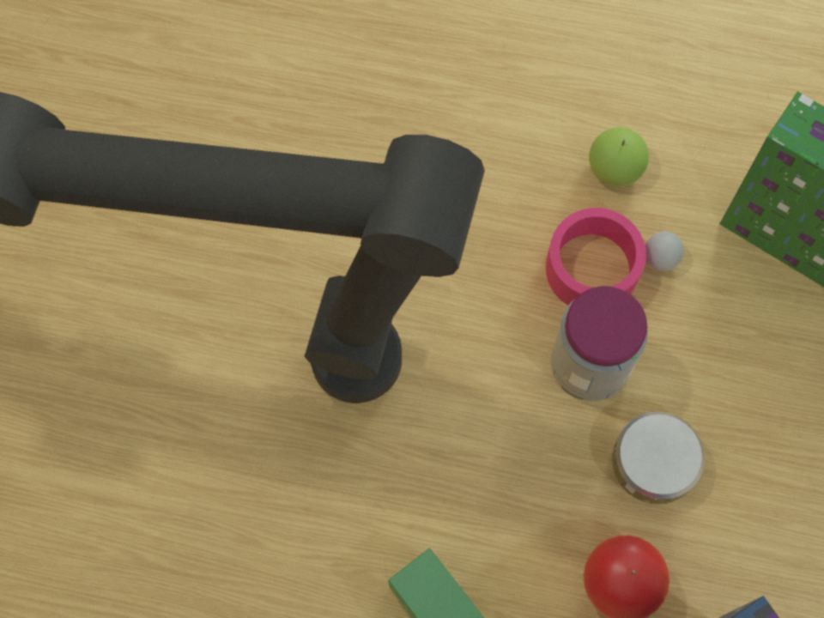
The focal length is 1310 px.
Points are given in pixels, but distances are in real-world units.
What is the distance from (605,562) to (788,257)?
378 mm

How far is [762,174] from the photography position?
48.22 inches

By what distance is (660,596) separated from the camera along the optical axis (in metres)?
1.178

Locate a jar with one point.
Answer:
(598, 342)

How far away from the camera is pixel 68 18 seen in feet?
4.745

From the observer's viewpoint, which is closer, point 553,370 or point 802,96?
point 802,96

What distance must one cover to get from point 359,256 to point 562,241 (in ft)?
1.232

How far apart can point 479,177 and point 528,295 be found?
44.5 cm

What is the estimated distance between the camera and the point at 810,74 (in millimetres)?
1414

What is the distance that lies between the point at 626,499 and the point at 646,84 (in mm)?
453

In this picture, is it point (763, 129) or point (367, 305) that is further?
point (763, 129)

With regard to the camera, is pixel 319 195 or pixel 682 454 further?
pixel 682 454

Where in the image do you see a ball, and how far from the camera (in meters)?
(664,251), 1.308 meters

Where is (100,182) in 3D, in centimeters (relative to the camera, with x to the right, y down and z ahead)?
(-21.9, -8.9, 92.1)

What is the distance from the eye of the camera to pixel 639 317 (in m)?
1.191

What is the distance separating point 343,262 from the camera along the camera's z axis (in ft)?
4.426

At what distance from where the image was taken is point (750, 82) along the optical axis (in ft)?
4.632

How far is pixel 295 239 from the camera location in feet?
4.454

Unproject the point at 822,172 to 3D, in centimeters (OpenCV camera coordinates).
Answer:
(36.4, -12.1, 116.1)
